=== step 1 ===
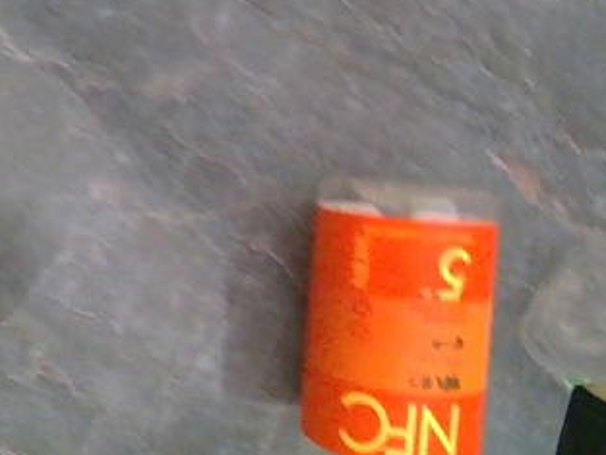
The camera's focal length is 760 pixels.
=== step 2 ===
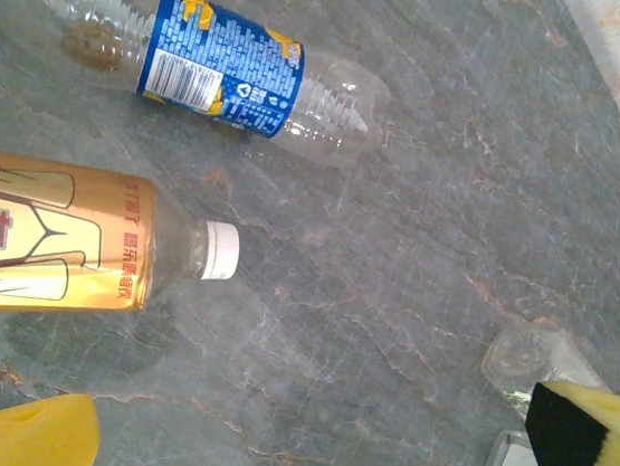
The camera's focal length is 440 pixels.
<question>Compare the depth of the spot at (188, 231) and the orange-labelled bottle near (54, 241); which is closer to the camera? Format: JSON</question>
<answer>{"result": "orange-labelled bottle near (54, 241)"}</answer>
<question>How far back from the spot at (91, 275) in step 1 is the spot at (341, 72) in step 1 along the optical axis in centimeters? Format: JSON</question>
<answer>{"result_cm": 4.6}</answer>
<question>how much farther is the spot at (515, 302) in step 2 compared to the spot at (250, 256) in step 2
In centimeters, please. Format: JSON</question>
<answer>{"result_cm": 11.3}</answer>
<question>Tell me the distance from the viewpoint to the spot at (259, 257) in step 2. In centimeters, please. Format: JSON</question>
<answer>{"result_cm": 27.8}</answer>
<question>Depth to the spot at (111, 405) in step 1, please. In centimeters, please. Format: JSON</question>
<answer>{"result_cm": 24.9}</answer>
